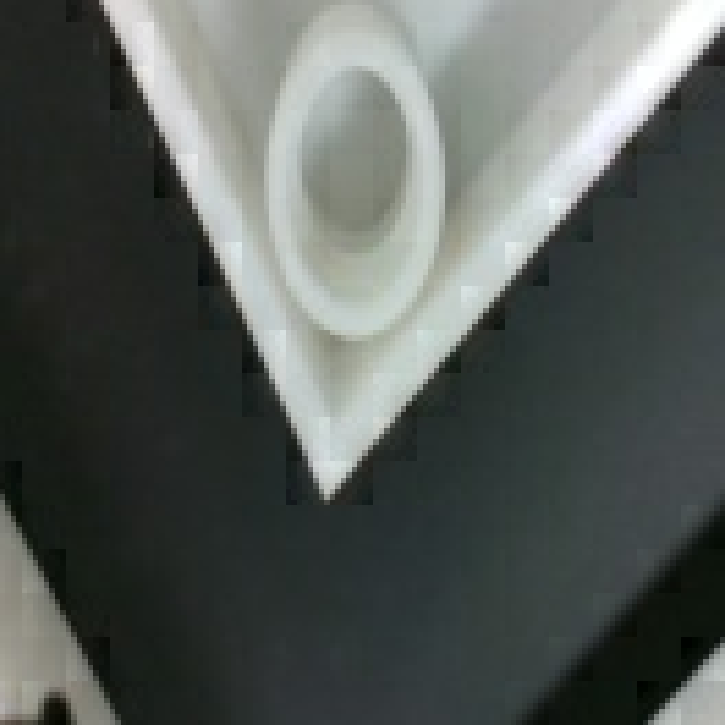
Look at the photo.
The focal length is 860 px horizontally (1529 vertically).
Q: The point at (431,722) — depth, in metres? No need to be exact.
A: 0.21 metres
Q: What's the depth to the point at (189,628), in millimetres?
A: 200 millimetres
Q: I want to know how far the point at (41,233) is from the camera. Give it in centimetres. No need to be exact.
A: 18 centimetres
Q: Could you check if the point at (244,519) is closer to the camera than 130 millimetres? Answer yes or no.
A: no
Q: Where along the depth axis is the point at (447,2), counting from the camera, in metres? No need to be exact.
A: 0.17 metres
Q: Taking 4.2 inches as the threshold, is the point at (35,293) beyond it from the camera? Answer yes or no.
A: yes
